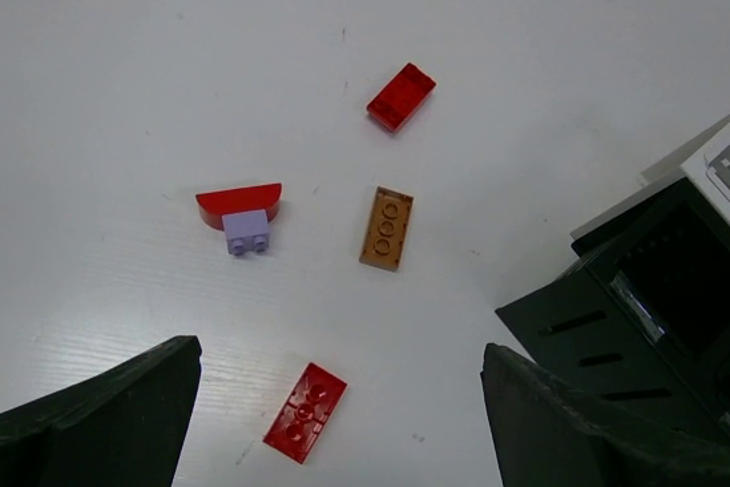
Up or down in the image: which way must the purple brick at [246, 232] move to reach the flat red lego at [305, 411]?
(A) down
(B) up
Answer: A
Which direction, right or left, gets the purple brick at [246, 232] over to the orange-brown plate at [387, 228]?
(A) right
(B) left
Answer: A
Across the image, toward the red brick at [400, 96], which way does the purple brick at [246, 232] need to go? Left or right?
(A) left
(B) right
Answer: B
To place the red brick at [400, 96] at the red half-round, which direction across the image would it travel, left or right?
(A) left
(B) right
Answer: A
